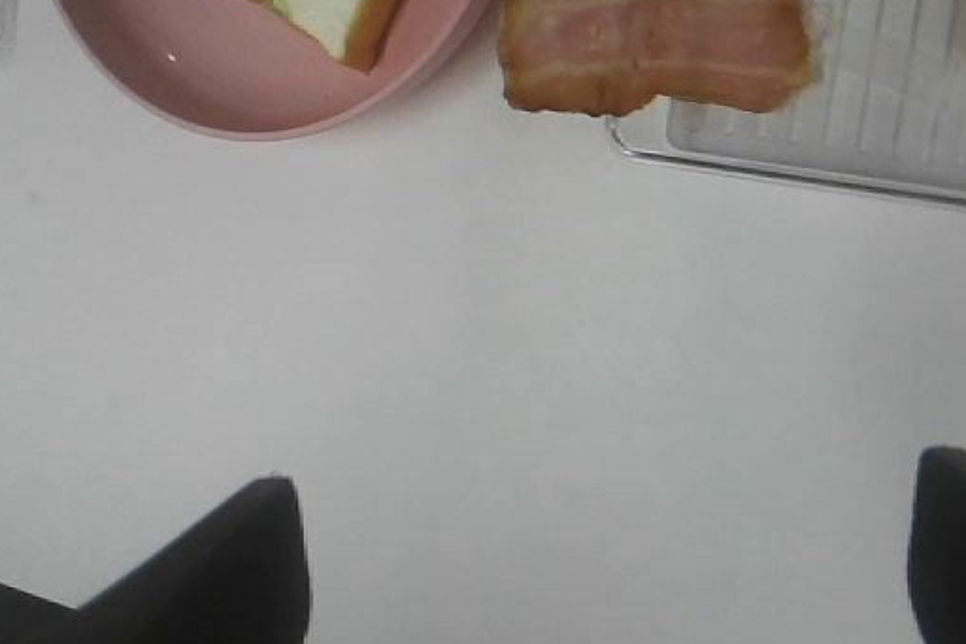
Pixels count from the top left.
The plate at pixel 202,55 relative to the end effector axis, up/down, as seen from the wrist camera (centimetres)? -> up: 2.3 cm
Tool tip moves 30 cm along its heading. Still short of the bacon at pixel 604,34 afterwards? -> nope
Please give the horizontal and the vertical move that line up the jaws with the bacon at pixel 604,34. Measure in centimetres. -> right: 0.7 cm; up: 4.3 cm
